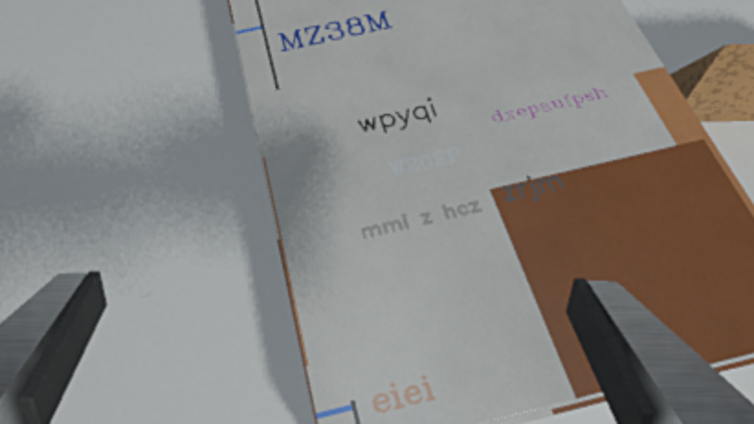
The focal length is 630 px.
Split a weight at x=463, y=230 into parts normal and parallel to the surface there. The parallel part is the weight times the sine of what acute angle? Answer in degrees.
0°
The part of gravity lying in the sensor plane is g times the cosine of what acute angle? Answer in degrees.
63°
